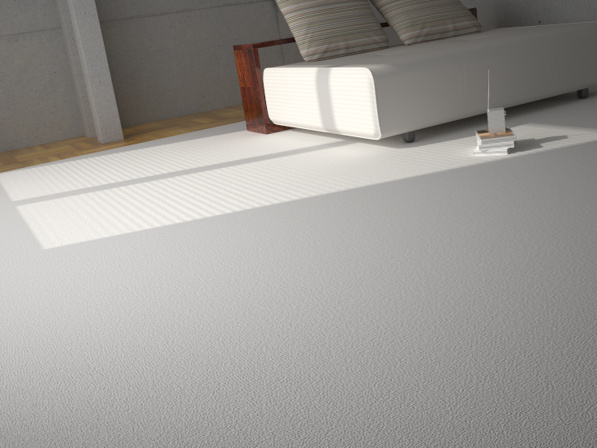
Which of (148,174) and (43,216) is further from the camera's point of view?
(148,174)

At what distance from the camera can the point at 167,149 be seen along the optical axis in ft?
18.7

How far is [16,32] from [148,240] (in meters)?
4.64

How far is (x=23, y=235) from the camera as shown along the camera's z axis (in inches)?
145

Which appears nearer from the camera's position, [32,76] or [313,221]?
[313,221]

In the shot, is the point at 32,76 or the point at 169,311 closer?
the point at 169,311

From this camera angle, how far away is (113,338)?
2.26 m

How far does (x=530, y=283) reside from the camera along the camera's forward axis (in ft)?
7.12

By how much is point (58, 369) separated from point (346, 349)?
2.74 feet

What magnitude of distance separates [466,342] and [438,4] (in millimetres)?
4564

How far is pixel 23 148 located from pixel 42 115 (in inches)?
15.3

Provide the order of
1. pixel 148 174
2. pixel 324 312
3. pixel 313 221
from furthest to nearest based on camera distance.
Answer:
pixel 148 174 → pixel 313 221 → pixel 324 312

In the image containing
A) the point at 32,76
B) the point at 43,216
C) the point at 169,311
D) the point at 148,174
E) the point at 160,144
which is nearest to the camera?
the point at 169,311

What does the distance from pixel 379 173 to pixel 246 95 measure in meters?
2.33

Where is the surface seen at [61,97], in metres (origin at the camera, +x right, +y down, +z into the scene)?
(-2.39, -1.27, 7.24)

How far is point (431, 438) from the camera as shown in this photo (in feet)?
4.92

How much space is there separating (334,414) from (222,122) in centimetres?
539

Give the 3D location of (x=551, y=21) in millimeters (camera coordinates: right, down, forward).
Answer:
(2289, -1833, 6381)

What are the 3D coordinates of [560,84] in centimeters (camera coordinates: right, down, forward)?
(182, -97, 490)

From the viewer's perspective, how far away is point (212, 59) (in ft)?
25.8

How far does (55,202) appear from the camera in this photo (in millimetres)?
4371

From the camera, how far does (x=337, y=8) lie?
5553 millimetres

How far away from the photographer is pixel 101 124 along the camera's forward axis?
6.54 m
